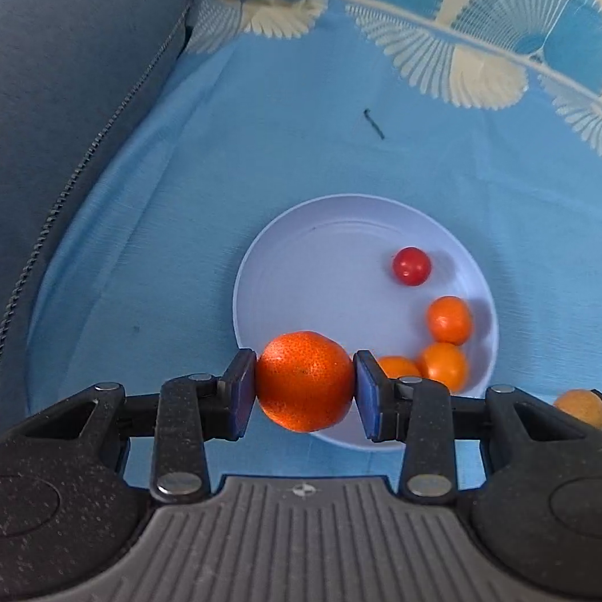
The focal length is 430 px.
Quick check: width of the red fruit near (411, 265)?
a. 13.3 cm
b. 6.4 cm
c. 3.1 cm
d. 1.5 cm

c

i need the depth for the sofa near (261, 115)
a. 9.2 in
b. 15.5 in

b

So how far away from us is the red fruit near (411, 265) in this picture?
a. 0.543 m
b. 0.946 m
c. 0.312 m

c

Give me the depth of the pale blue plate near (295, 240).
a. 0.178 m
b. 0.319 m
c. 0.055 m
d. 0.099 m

b

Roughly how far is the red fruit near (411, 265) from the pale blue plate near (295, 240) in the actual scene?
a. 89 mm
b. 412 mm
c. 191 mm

a

